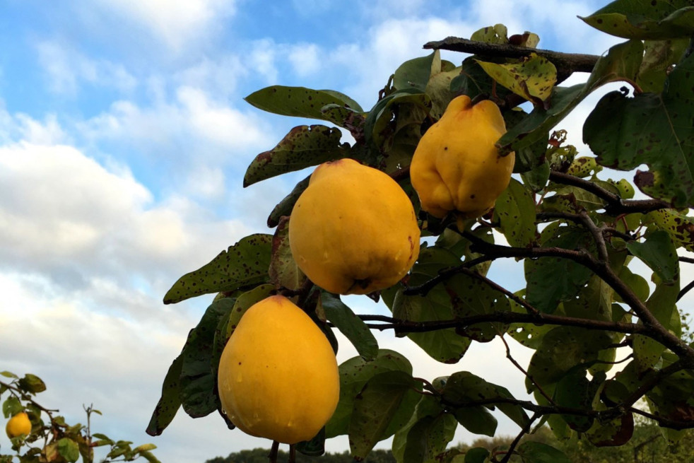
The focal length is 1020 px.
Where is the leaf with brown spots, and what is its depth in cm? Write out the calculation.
Location: (227, 270)
Endpoints: (164, 301), (271, 249)
Span in pixels = √((271 - 164)² + (301 - 249)²) = 119 px
Actual span ≈ 8.6 cm
Depth = focal length × actual span / span in pixels = 1020 × 8.6 / 119 = 73.7 cm
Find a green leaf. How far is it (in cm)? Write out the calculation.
Location: (573, 95)
Endpoints: (500, 150), (642, 46)
Span in pixels = √((642 - 500)² + (150 - 46)²) = 176 px
Actual span ≈ 10.6 cm
Depth = focal length × actual span / span in pixels = 1020 × 10.6 / 176 = 61.4 cm
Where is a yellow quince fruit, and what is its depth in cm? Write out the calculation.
Location: (278, 373)
Endpoints: (267, 298), (288, 442)
Span in pixels = √((288 - 267)² + (442 - 298)²) = 146 px
Actual span ≈ 8.2 cm
Depth = focal length × actual span / span in pixels = 1020 × 8.2 / 146 = 57.3 cm
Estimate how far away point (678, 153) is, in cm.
62.2
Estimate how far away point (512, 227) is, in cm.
80.7
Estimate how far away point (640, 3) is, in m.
0.64
